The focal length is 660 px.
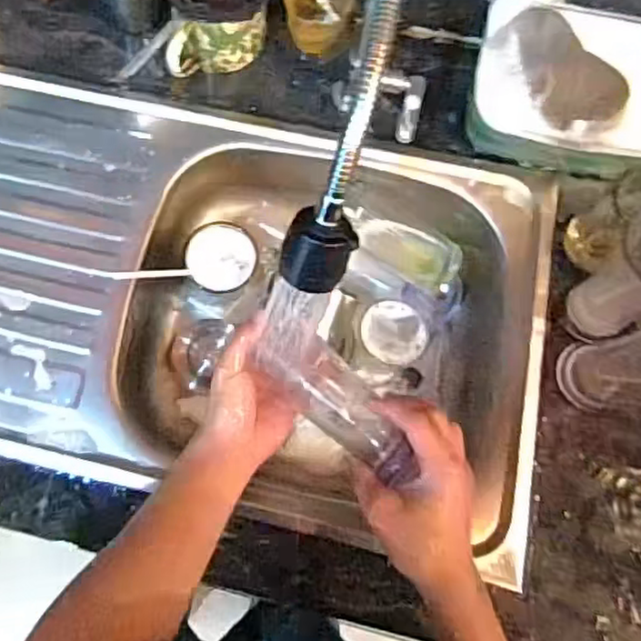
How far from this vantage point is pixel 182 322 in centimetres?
74.9

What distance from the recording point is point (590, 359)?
25.26 inches

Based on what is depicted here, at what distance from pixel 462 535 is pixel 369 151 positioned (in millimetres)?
394

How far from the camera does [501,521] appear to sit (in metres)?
0.639

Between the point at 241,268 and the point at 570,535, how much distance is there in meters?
0.390

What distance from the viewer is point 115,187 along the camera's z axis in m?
0.660

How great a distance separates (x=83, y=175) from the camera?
66.2 centimetres

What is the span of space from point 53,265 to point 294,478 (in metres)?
0.352

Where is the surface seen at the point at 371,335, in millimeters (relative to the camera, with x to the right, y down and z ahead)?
(47, 11, 714)

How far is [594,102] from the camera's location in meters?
0.624

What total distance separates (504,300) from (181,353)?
0.350 metres

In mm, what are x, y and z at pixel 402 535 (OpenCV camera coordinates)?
(53, 151, 513)

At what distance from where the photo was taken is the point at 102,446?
23.98 inches

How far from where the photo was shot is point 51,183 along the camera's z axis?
65.8 cm

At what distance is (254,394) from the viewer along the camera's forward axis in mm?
556

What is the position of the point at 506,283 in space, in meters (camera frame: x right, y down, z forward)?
(0.179, -0.043, 0.689)

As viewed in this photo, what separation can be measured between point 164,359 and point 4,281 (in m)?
0.198

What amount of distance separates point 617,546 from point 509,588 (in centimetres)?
10.6
